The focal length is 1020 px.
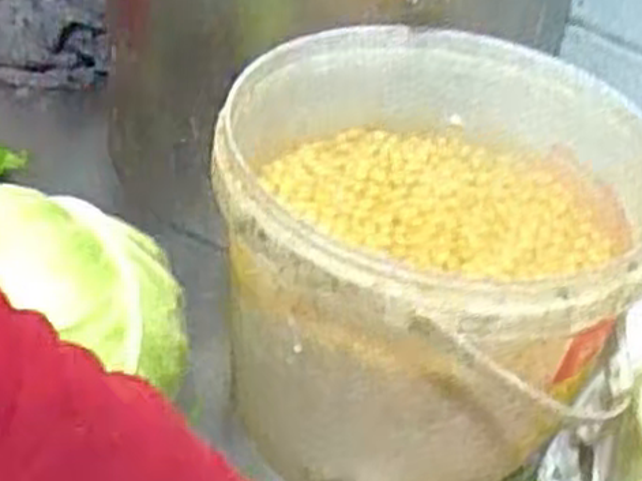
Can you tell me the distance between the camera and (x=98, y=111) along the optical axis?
0.842 m

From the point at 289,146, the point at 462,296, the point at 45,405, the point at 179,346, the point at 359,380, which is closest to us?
the point at 45,405

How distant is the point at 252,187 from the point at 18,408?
0.219 m

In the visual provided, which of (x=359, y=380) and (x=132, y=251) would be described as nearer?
(x=359, y=380)

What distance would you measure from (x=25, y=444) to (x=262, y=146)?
0.322 m

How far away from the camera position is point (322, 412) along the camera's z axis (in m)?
0.505

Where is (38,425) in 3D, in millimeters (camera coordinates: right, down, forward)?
(-75, 49, 267)

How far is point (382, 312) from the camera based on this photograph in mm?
433

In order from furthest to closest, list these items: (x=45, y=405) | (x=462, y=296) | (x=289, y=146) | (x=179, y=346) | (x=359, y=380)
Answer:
(x=289, y=146) > (x=179, y=346) > (x=359, y=380) > (x=462, y=296) > (x=45, y=405)

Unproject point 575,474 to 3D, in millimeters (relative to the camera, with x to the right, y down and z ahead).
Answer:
(147, 135, 584)

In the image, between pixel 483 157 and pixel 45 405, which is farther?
pixel 483 157

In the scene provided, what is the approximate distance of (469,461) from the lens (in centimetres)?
50.7

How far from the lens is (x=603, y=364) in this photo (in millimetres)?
554

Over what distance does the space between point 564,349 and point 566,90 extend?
0.169 m

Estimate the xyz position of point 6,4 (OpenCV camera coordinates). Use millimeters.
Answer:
(-252, -188, 814)

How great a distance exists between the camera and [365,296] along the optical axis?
433mm

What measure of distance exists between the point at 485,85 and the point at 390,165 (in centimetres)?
7.3

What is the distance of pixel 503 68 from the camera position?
1.938 feet

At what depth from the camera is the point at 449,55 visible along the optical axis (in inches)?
23.13

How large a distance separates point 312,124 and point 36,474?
361 mm

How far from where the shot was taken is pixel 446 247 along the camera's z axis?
21.13 inches

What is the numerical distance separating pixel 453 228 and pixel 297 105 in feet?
0.381

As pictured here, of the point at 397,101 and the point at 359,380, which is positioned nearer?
the point at 359,380
